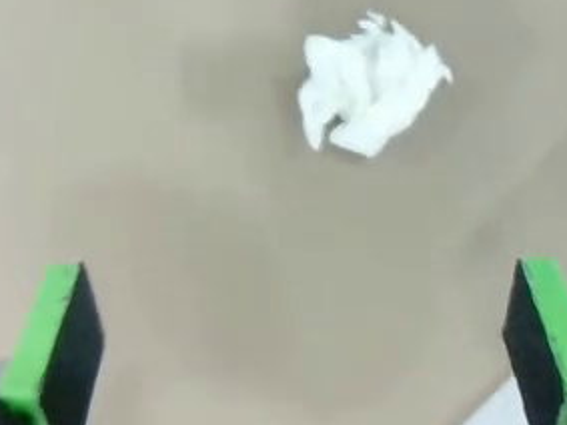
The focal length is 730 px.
Not the length, the width: how wide is the paper wad? Give it in cm.

roughly 7 centimetres

How far back from the lens is the paper wad? Give it in cm.

roughly 37 centimetres

